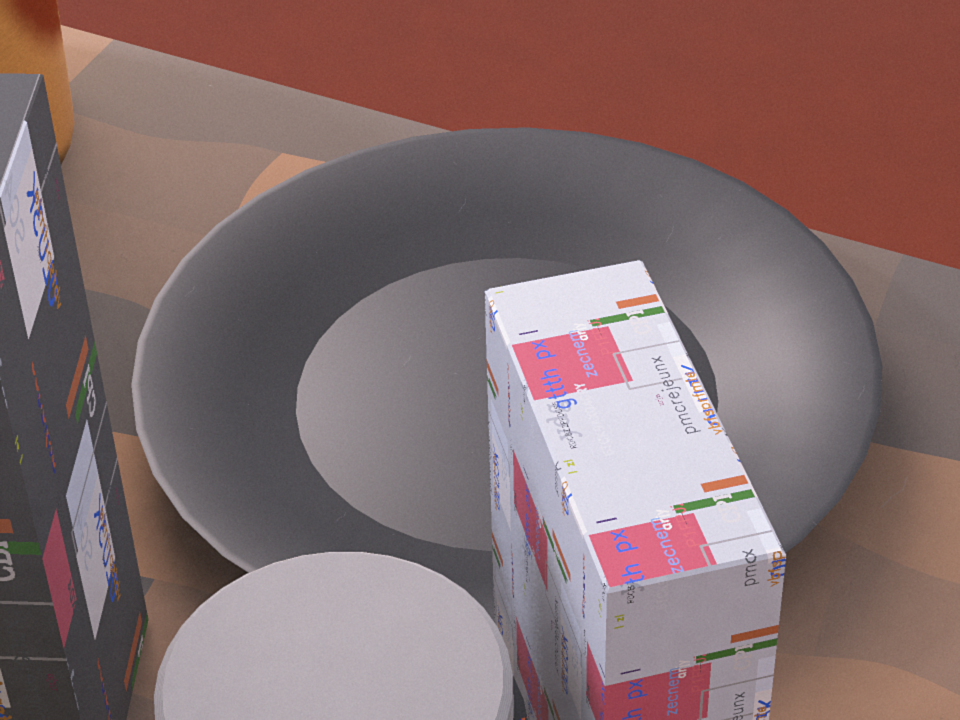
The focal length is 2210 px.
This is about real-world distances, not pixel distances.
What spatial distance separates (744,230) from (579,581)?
326 millimetres

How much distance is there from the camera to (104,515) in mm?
608

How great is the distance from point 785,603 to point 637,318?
0.197 meters

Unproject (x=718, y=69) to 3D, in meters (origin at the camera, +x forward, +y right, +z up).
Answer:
(2.271, 0.245, 0.298)

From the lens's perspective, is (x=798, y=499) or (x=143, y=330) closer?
(x=798, y=499)

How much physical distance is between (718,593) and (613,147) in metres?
0.371

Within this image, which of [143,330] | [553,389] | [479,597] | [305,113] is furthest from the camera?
[305,113]

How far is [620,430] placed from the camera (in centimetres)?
47.4

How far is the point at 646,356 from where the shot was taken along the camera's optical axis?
491 mm

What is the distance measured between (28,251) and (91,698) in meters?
0.139

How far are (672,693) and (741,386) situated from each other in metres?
0.271

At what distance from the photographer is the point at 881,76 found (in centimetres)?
225.5

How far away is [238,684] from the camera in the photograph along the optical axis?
1.540 ft

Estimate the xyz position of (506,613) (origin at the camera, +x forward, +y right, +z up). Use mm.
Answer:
(568, 7, -65)

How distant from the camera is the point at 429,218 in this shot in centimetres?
79.1

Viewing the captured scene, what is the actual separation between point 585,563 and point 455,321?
0.310 metres

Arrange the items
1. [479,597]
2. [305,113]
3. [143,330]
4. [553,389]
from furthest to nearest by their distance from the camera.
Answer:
[305,113] > [143,330] > [479,597] > [553,389]

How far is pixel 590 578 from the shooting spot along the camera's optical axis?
0.455 meters

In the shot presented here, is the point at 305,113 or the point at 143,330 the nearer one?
the point at 143,330

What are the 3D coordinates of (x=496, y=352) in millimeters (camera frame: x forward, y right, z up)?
(511, 4, 2)

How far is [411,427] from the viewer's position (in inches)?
28.46

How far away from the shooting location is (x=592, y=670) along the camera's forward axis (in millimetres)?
471
